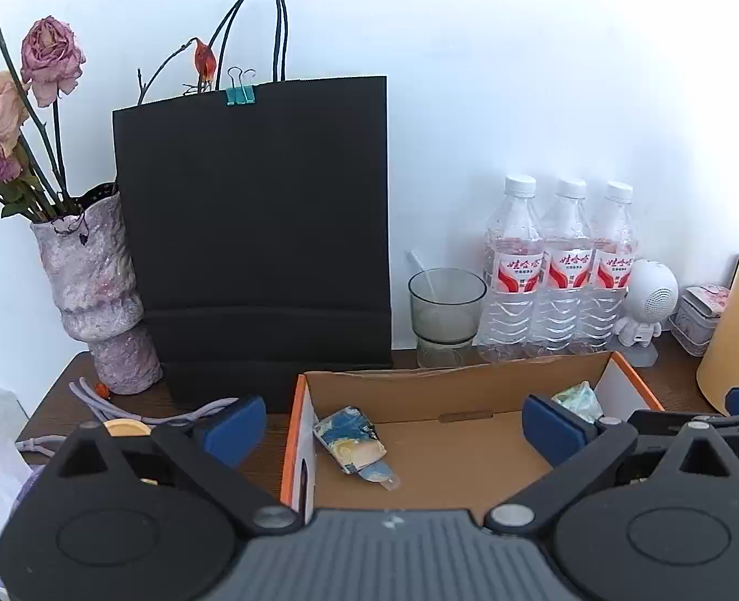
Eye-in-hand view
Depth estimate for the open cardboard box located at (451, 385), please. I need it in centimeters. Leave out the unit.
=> 38.8
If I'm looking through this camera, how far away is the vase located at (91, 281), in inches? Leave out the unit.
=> 14.1
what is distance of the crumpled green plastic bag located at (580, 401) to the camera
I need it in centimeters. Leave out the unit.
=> 33.5
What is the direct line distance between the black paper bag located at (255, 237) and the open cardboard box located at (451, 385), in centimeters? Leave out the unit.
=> 23.0
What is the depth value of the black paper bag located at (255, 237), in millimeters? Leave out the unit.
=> 343
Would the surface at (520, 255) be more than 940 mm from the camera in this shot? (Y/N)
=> N
